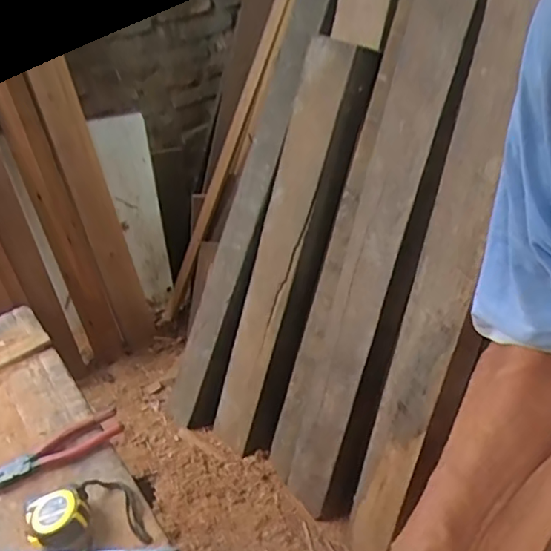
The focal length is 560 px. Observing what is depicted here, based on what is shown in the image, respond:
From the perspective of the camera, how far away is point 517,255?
38.6cm

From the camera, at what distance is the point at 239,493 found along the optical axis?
1293 millimetres

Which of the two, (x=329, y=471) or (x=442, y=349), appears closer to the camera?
(x=442, y=349)

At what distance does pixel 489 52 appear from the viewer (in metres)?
0.77

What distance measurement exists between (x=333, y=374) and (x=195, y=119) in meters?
1.26

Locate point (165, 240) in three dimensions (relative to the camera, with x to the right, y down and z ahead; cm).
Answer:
(-38.5, -12.2, 197.8)

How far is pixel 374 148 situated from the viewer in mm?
1016

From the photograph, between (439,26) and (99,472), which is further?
(439,26)

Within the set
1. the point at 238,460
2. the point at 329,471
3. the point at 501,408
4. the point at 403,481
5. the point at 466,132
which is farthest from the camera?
the point at 238,460

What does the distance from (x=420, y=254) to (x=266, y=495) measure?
2.298ft

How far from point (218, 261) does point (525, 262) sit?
0.95 m

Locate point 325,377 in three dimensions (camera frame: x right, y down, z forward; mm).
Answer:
(100, 205, 1137)

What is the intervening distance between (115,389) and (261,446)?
43.8 cm

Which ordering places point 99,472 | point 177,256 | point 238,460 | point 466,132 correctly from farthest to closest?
point 177,256
point 238,460
point 466,132
point 99,472

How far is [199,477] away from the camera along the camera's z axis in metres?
1.30

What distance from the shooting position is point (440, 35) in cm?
86.9

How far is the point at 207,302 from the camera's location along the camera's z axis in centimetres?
133.3

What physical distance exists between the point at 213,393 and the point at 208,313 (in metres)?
0.20

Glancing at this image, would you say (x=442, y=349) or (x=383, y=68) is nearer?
(x=442, y=349)

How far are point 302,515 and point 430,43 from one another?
0.98m

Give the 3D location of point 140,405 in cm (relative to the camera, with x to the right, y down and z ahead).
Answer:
(-34.9, 33.5, 145.6)

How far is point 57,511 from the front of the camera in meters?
0.64

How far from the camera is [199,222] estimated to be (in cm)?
182.8
